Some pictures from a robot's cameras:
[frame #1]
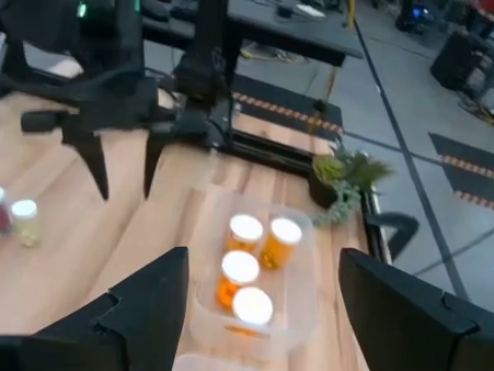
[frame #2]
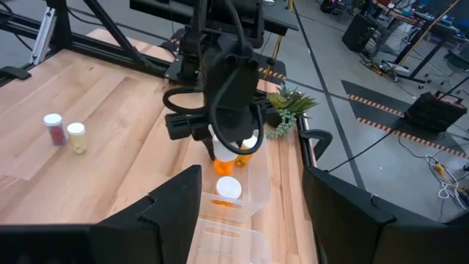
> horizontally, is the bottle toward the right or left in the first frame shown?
left
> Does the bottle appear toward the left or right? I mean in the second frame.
left
